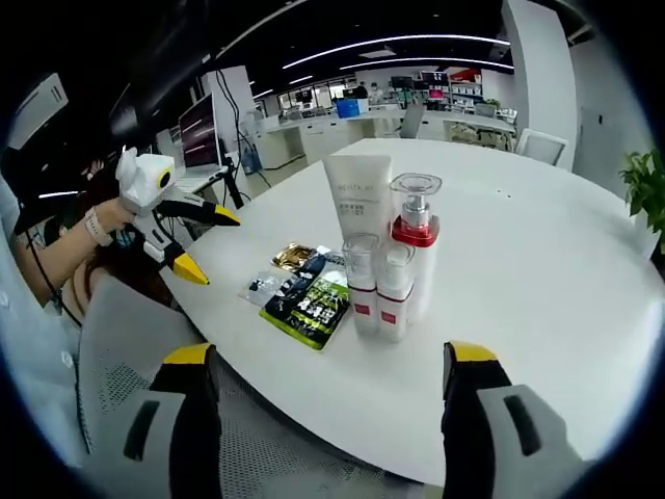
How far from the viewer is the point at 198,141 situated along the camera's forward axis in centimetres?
55.5

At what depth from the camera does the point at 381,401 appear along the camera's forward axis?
17.1cm

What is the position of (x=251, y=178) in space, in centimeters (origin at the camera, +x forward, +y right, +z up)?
(353.4, -138.9, 123.4)

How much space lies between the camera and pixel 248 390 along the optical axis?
0.203 meters

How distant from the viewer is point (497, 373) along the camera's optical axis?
0.189 feet

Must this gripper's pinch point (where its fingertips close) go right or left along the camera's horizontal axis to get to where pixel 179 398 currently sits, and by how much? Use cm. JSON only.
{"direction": "left", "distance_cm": 6.8}

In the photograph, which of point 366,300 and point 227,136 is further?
point 227,136

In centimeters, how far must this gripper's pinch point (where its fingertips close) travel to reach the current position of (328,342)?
12.4

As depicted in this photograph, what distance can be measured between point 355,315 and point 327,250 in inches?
6.73

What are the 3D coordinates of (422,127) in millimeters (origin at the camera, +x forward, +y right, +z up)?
(1840, 926, 1231)

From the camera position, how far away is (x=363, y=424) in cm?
15.5

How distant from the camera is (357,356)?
0.218 m

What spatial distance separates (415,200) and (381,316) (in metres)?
0.112

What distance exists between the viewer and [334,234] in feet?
1.354

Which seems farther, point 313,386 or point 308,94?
point 308,94

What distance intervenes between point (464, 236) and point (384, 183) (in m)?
0.259

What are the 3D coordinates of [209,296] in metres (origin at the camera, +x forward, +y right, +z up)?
(0.337, -0.215, -0.085)

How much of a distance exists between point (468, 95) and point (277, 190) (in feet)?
17.649

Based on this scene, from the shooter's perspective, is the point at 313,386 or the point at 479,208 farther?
the point at 479,208

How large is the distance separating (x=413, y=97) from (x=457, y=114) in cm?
250.8

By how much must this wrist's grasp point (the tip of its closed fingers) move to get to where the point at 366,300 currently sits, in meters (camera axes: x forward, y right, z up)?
(0.070, 0.021, 0.007)

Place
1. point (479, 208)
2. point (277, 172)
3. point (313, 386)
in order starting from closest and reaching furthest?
point (313, 386), point (479, 208), point (277, 172)

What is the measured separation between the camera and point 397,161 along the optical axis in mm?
702

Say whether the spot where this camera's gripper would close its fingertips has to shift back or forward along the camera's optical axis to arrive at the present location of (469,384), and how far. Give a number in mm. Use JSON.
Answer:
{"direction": "back", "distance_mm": 67}

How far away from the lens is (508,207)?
373mm

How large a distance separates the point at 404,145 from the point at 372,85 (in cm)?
513.9

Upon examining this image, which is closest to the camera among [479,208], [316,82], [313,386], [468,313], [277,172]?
[313,386]
